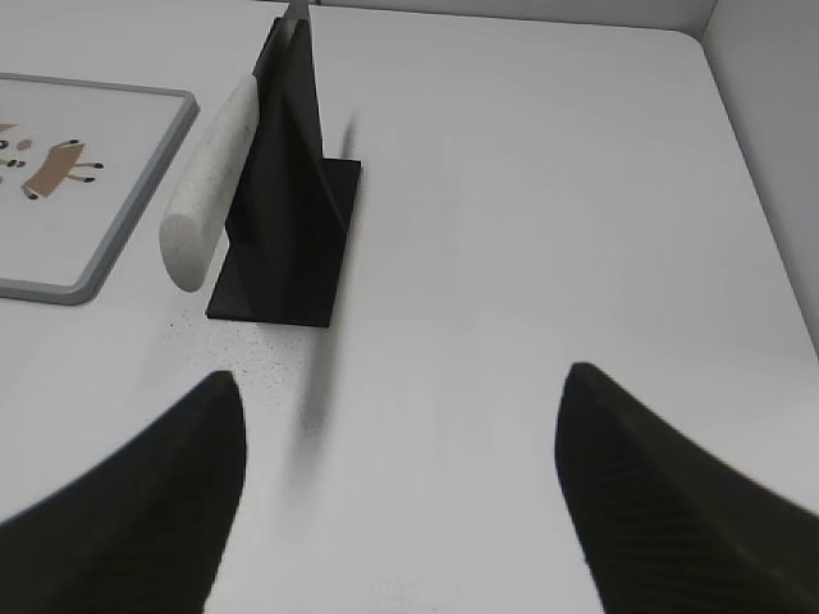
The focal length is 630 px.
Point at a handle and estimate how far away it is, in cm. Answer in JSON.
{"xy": [211, 179], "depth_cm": 26.8}
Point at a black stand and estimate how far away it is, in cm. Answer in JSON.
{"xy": [288, 192], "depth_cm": 38.4}
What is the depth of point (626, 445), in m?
0.091
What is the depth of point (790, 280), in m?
0.441
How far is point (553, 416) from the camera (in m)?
0.364
